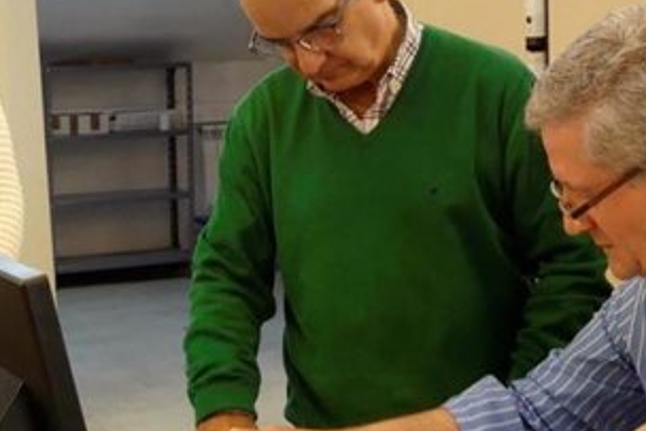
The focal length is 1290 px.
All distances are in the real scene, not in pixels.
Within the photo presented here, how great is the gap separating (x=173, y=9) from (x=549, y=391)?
570cm

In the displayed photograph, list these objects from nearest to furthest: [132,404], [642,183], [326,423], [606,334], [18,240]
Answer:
1. [642,183]
2. [606,334]
3. [326,423]
4. [18,240]
5. [132,404]

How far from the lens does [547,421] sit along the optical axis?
4.76ft

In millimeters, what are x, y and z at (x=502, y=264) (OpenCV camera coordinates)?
(228, 62, 1624)

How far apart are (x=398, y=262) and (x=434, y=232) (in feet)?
0.19

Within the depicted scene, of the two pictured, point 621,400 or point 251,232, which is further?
point 251,232

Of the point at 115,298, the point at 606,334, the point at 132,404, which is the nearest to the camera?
the point at 606,334

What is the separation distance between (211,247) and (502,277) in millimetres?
393

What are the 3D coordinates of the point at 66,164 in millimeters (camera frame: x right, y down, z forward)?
(-1497, -300, 7618)

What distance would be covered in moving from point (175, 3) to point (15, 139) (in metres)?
2.80

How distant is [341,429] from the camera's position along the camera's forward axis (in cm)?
157

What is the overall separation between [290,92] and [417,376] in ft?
1.34

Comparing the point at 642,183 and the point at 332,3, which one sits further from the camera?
the point at 332,3

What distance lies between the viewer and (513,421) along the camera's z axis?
1457 millimetres

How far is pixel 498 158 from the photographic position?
63.2 inches

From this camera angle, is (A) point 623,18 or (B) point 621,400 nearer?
(A) point 623,18

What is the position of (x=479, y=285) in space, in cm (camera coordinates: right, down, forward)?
(20, 9, 162)

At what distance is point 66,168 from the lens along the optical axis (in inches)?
300

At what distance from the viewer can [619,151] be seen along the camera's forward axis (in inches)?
44.1

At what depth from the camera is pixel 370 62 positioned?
1.59 m

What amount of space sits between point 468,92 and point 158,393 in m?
3.55

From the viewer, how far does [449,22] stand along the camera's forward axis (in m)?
4.66

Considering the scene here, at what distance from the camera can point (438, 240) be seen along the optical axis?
1.60 metres
